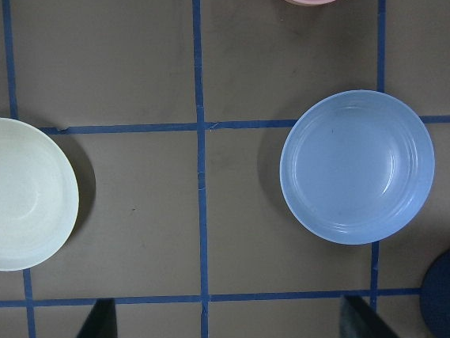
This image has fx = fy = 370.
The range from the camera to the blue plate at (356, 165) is 493 millimeters.
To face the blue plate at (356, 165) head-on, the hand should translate 198 millimeters right and 30 millimeters up.
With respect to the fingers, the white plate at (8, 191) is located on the left.
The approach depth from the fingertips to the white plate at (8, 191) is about 336 millimeters.
